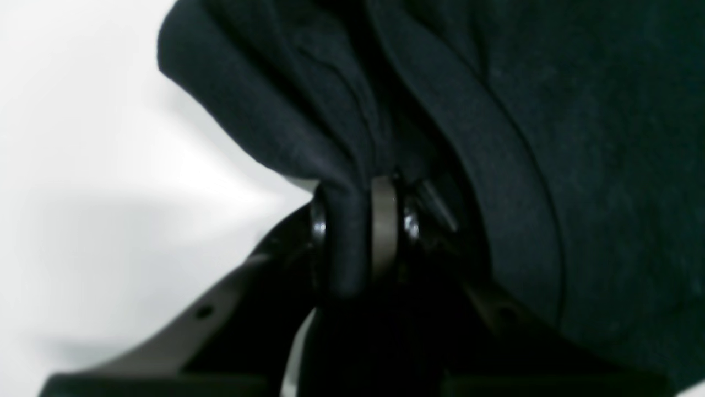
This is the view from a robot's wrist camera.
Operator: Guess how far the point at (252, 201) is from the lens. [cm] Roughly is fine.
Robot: 13 cm
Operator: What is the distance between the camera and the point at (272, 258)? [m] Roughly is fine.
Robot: 0.08 m
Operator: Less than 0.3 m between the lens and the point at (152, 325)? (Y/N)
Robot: Y
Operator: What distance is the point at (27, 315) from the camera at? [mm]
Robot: 134 mm
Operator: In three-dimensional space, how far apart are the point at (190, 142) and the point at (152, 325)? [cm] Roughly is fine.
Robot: 8 cm
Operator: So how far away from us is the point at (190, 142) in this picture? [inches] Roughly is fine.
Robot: 5 in
